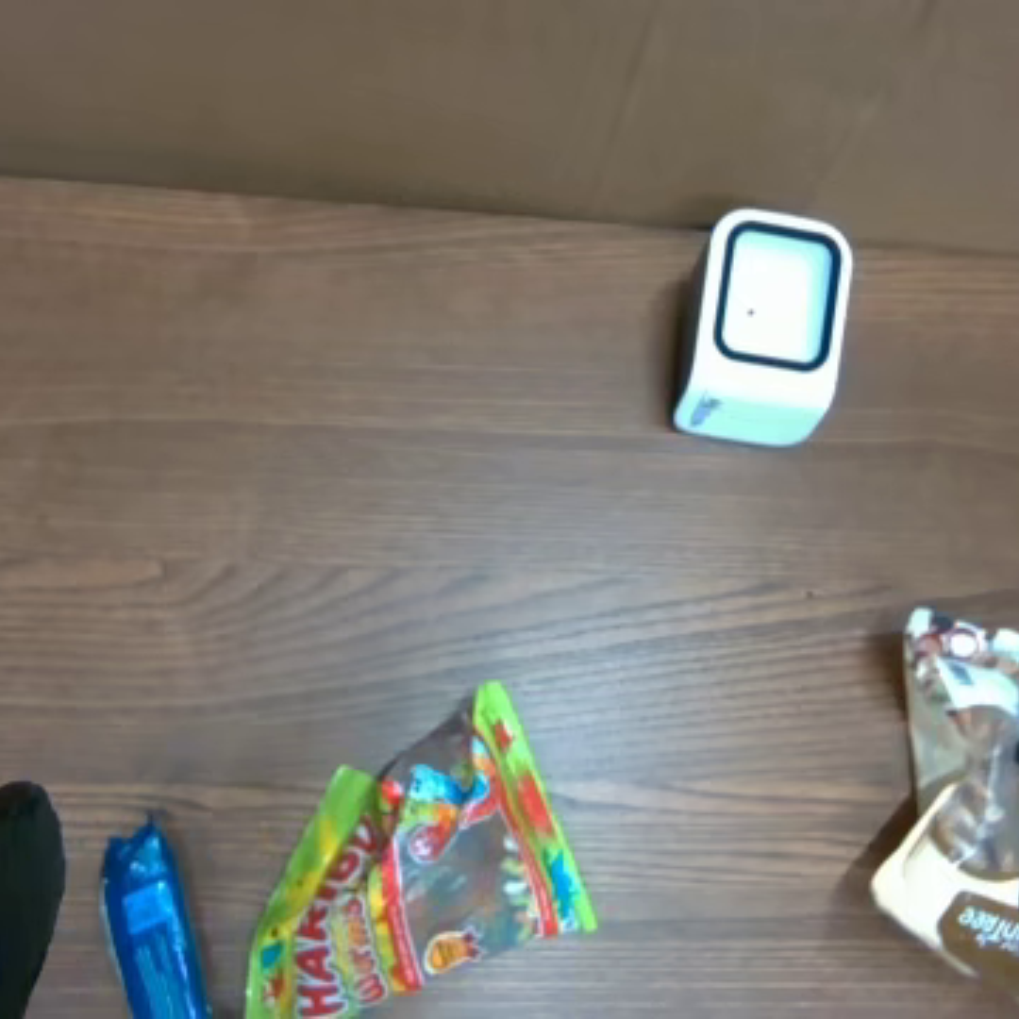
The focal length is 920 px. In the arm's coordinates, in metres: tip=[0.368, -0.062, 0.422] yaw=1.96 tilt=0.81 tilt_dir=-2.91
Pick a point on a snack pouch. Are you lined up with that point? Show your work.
Snack pouch: pixel (431, 876)
Where the gripper would land if lowered straight down: (400, 839)
Error right in the image ≈ 0.016 m
Error up in the image ≈ -0.016 m
Image right, in the arm's axes = (cos(yaw), sin(yaw)) = (cos(1.96), sin(1.96)) = (-0.379, 0.925)
Image up, in the arm's axes = (-sin(yaw), cos(yaw)) = (-0.925, -0.379)
Move = error right · image right + error up · image up = 0.016 · (-0.379, 0.925) + (-0.016) · (-0.925, -0.379) = (0.009, 0.021) m
Target = tip + move = (0.368, -0.062) + (0.009, 0.021) = (0.377, -0.041) m
Length of the move = √(0.009² + 0.021²) = 0.023 m
Lined up (within 0.02 m)? 0.023 ≥ 0.02, so no
